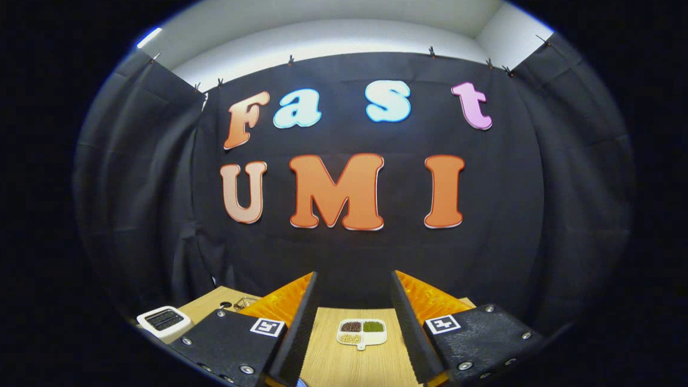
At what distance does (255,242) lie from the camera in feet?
2.77

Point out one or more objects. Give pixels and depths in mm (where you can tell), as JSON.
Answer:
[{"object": "wooden table", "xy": [355, 365]}, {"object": "toaster", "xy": [163, 321]}, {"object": "white divided tray", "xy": [361, 333], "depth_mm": 468}]

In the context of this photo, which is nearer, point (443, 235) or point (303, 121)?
point (443, 235)

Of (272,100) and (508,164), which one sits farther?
(272,100)

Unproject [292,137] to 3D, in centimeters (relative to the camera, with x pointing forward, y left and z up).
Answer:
(76.1, 21.4, 26.5)

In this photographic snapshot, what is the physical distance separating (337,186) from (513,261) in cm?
84.7

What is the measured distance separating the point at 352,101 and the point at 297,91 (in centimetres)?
27.8

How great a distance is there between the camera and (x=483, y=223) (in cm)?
59.0

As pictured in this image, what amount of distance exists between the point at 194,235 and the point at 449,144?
4.543 ft

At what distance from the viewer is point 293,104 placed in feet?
2.48

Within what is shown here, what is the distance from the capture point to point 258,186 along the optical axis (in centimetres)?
81.7

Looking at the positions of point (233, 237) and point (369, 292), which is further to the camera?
point (233, 237)

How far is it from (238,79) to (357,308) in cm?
154.8

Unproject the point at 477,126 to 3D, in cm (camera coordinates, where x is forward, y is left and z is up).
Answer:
(58.5, -51.1, 30.2)

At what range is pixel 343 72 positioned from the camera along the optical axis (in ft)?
2.30

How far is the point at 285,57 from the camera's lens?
82.6 centimetres

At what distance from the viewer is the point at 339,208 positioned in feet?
2.36

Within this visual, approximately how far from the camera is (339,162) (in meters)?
0.71
